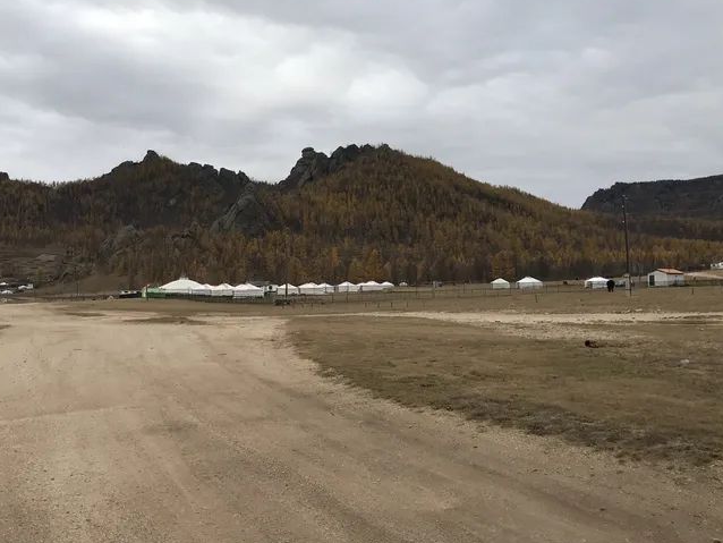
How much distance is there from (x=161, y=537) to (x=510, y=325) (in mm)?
28963

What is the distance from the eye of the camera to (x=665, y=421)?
10.0 m

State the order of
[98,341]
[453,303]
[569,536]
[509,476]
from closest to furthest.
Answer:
[569,536], [509,476], [98,341], [453,303]

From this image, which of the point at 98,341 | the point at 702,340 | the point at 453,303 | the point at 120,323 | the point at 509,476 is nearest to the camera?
the point at 509,476

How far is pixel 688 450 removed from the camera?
864 centimetres

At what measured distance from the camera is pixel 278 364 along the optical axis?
777 inches

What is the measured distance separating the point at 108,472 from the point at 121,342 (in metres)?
22.2

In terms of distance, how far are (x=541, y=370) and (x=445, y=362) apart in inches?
124

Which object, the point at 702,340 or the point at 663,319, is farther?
the point at 663,319

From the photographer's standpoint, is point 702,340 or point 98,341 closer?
point 702,340

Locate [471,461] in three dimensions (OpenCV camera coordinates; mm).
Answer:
(1545, 2682, 8731)

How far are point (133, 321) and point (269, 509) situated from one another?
46.4m

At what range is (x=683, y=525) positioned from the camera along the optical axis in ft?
21.2

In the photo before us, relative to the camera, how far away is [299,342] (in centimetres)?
2645

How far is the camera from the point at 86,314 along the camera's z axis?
64.9 m

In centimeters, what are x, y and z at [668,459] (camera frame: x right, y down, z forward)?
(406, 250, 840)

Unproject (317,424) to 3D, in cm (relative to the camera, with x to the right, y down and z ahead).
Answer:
(-82, 284, 1130)

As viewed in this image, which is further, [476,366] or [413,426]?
[476,366]

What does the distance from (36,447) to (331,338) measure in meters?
18.3

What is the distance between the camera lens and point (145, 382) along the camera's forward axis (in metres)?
16.9

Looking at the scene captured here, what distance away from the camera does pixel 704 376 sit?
45.2 ft

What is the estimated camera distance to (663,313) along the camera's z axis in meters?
41.8

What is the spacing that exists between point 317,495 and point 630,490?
3717 millimetres
